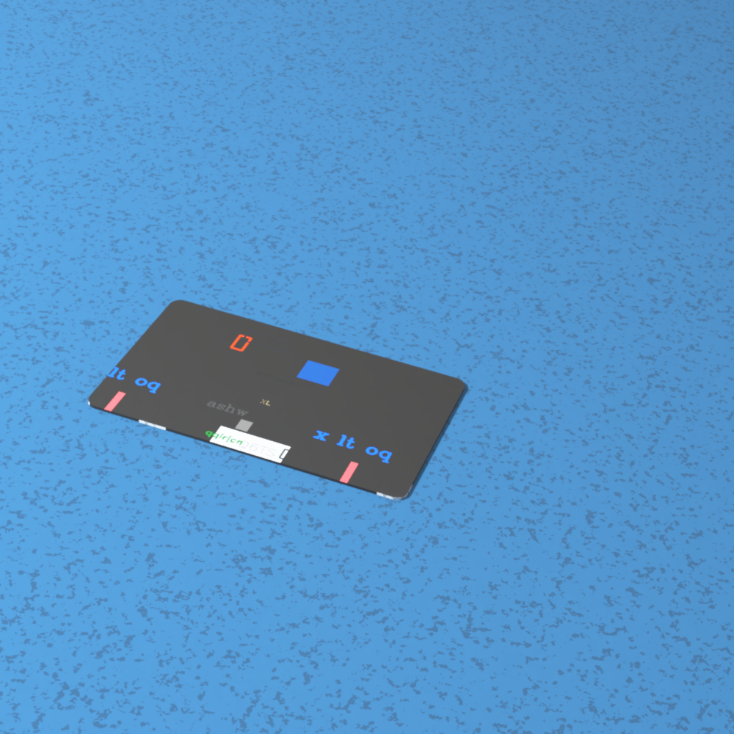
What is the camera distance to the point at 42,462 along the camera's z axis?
0.40m

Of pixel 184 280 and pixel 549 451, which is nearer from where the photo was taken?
pixel 549 451

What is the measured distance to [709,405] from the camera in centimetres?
44.2

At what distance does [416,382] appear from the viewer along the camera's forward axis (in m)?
0.44

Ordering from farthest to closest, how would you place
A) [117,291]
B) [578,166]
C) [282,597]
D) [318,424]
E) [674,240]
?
[578,166], [674,240], [117,291], [318,424], [282,597]

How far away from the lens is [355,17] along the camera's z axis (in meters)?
0.62

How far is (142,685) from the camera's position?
343 millimetres

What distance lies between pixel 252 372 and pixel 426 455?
0.05 metres

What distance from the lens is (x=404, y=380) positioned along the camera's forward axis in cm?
43.7

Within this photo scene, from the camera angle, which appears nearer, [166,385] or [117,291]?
[166,385]

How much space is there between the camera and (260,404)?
0.42m

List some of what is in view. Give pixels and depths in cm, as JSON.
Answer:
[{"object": "card", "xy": [282, 398], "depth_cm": 42.6}]

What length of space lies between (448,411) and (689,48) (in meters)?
0.26

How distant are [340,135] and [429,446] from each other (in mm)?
166

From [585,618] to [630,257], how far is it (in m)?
0.16

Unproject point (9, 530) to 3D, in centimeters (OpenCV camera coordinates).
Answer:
(-8.2, 3.7, 37.7)

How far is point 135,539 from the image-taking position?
1.243 ft

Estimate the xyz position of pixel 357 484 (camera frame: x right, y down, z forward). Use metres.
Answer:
(-0.002, 0.029, 0.401)
